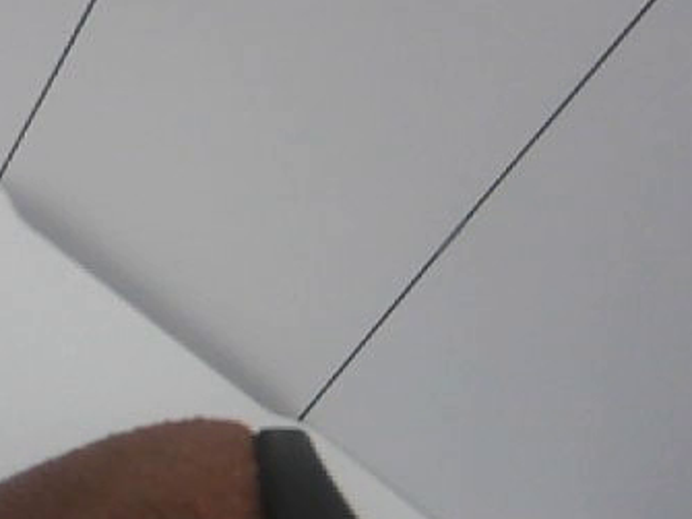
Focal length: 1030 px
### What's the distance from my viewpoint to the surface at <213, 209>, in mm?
864 millimetres or so.

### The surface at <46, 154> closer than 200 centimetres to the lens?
yes

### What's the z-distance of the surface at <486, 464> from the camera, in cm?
Around 90.4 centimetres.

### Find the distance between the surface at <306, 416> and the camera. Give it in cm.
It's roughly 92.7 centimetres from the lens.

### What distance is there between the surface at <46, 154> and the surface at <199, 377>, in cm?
My estimate is 23.6 centimetres.

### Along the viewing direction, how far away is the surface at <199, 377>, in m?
It's roughly 0.871 metres from the lens.

